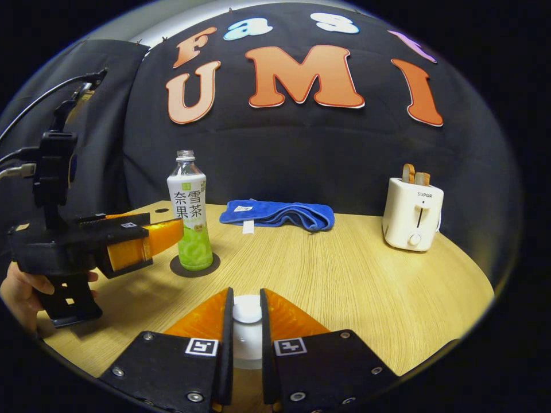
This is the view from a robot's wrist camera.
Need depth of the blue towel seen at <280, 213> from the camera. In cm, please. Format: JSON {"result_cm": 52.4}
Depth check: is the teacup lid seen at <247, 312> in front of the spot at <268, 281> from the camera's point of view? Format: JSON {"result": true}
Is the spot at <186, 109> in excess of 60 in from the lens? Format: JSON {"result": false}
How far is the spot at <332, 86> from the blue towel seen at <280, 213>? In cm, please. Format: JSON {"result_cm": 50.6}
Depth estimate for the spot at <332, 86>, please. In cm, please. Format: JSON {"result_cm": 45.7}
